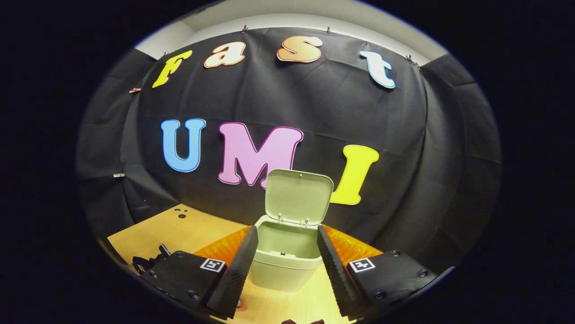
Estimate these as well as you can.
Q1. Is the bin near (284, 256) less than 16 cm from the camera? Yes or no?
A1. No

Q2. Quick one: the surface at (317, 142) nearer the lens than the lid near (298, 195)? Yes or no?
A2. No

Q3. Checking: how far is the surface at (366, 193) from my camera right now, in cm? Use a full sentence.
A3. The distance from the camera to the surface at (366, 193) is 57 cm.

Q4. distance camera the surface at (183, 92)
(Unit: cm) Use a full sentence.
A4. The surface at (183, 92) sits 46 cm from the camera.

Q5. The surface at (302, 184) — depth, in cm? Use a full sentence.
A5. The surface at (302, 184) sits 40 cm from the camera.

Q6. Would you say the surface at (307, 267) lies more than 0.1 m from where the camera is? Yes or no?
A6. Yes

